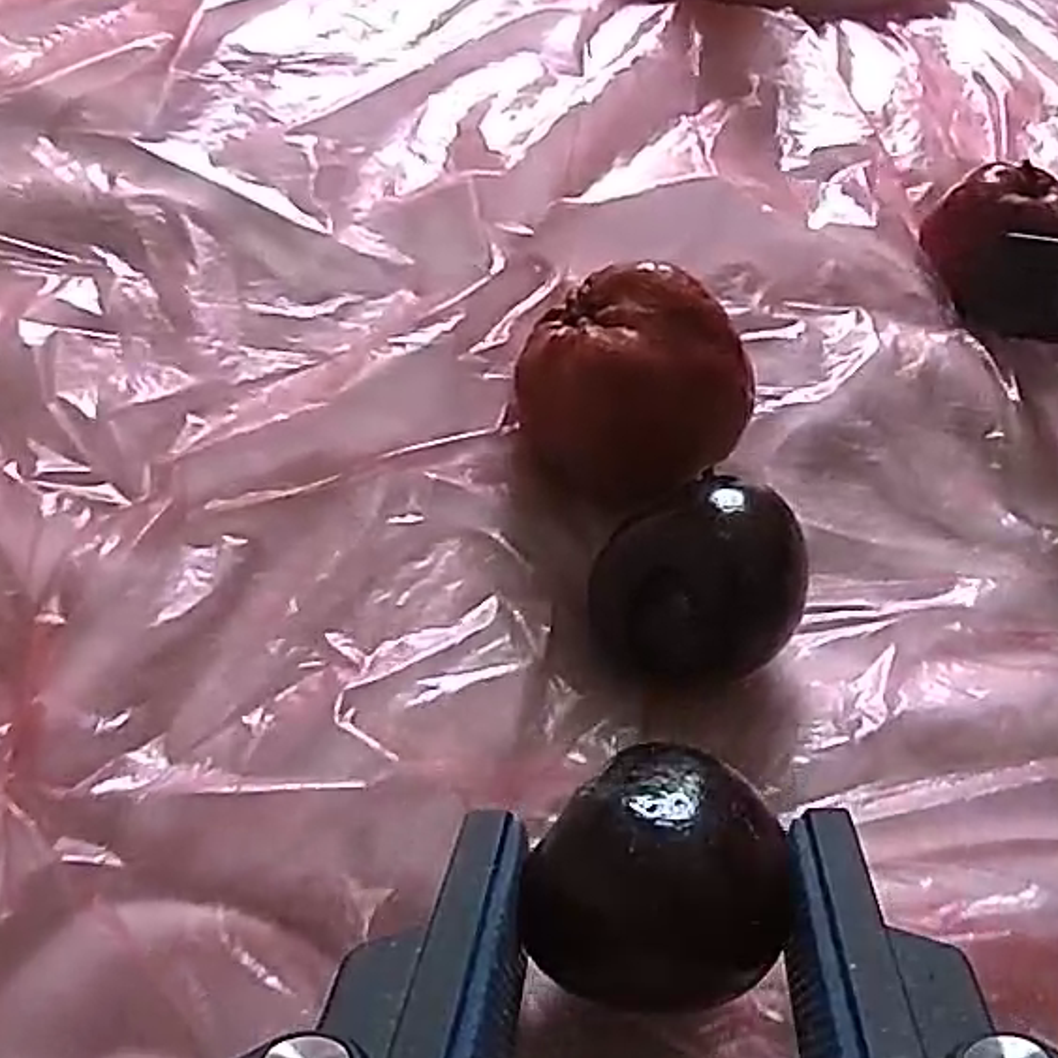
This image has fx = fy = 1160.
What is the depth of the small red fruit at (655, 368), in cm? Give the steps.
Physical size ~ 3.3 cm
Endpoints: (526, 442), (732, 325)
Size in the image = sqrt((732 - 526)**2 + (442 - 325)**2) = 237 px
Depth = focal length * physical size / size in the image = 1160 * 3.3 / 237 = 16.2 cm
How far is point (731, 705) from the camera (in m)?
0.15
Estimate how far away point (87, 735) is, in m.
0.12
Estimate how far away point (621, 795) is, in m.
0.11
